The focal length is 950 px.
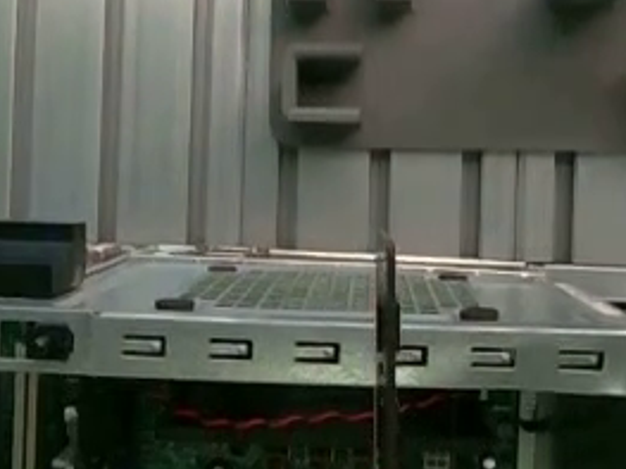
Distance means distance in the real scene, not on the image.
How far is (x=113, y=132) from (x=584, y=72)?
0.204 metres

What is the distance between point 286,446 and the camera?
39.6 centimetres

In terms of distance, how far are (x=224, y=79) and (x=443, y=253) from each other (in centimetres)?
12.0

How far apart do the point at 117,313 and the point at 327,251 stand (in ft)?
0.570

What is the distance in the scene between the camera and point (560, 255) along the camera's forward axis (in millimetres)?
406

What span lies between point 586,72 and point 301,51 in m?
0.125

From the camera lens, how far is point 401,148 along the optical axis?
40.0cm

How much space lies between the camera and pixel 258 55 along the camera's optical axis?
40.5 cm

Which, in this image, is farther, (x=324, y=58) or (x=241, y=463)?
(x=241, y=463)

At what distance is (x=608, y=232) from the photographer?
0.402 m

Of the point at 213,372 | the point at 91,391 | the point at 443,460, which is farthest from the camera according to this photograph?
the point at 443,460

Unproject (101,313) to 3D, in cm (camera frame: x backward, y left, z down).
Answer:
(-24.4, 5.4, 2.0)

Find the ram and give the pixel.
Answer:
(386, 386)

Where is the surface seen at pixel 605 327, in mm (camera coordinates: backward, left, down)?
(-241, -74, 23)

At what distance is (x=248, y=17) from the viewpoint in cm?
40.4

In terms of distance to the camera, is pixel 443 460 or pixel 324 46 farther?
pixel 443 460

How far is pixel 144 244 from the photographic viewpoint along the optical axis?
41.1 centimetres

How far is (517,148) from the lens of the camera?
398mm
